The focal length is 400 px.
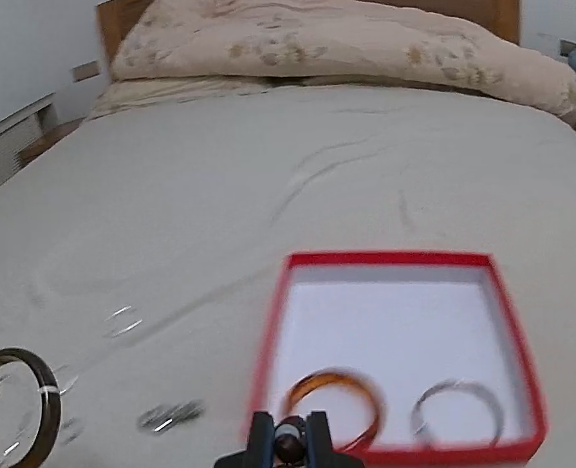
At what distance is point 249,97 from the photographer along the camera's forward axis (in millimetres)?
1215

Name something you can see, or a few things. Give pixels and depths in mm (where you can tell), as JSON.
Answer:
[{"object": "red box", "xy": [514, 333], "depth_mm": 277}, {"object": "silver bangle", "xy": [456, 394]}, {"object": "amber bangle", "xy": [363, 385]}, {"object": "folded quilt", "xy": [327, 40], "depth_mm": 1142}]

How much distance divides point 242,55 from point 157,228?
0.889 meters

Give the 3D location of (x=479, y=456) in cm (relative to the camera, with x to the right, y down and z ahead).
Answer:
(12.7, 13.7, 20.4)

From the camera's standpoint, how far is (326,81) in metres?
1.231

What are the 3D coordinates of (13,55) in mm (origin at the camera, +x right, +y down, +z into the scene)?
(-1346, -993, 1496)

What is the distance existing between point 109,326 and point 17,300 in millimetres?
193

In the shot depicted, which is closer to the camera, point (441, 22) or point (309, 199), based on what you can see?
point (309, 199)

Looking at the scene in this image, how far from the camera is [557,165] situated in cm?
66.3

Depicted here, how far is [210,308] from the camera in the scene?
1.278 feet

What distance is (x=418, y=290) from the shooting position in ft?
1.222

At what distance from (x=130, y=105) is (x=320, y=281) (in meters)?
1.284

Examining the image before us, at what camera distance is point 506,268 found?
15.69 inches

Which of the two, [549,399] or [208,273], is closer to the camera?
[549,399]

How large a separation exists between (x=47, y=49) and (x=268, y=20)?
4.212 ft

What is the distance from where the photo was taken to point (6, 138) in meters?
1.552

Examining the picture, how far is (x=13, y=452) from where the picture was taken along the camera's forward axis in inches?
9.97

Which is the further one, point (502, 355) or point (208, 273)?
point (208, 273)
